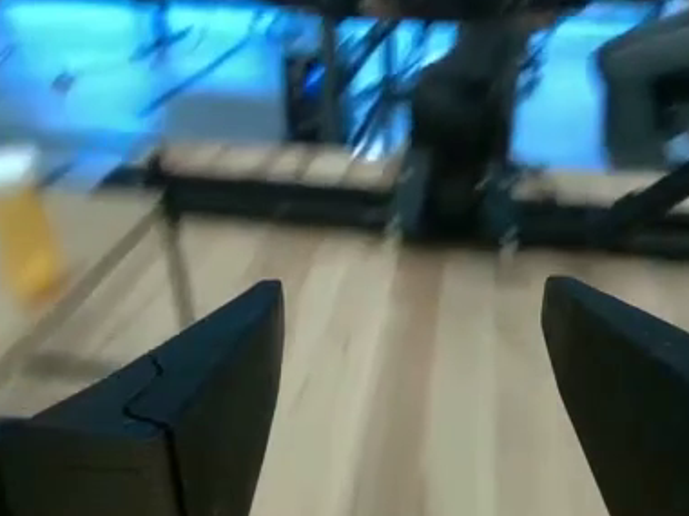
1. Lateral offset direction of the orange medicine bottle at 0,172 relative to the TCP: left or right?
Left.
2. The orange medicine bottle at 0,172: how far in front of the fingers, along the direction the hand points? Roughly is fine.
13 centimeters.
